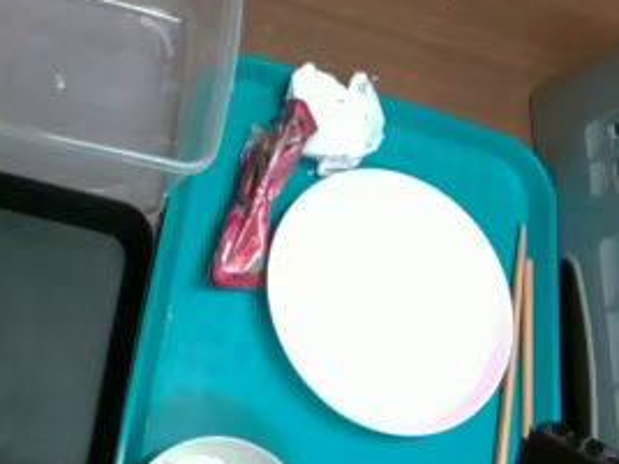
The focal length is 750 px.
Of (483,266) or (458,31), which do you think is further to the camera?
(458,31)

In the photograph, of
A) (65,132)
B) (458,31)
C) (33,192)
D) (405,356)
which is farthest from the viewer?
(458,31)

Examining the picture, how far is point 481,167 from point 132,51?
294mm

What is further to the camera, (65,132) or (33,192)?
(65,132)

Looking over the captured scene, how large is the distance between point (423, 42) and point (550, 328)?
0.253 m

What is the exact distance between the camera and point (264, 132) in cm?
55.2

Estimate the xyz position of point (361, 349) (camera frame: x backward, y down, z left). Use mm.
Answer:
(-541, 81, -33)

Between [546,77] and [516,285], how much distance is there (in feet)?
0.679

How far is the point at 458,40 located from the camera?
680mm

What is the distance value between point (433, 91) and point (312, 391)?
0.277 m

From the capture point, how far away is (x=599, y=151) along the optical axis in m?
0.613

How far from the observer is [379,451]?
52.6 centimetres

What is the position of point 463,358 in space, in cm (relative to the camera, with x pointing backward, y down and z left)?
(-57.2, 9.0, -10.6)

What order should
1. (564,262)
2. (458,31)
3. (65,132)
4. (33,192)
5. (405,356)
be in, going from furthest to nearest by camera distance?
(458,31)
(564,262)
(405,356)
(65,132)
(33,192)

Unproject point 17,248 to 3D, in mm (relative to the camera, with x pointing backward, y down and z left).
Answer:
(-462, 11, 188)

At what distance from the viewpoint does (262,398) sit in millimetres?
503

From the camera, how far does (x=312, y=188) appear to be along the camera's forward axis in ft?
1.794

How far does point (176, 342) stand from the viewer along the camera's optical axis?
0.490 m

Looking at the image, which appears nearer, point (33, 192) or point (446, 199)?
point (33, 192)

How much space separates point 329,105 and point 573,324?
241mm

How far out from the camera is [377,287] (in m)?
0.562

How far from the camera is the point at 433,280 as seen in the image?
582mm

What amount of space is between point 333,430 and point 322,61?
28.5 centimetres
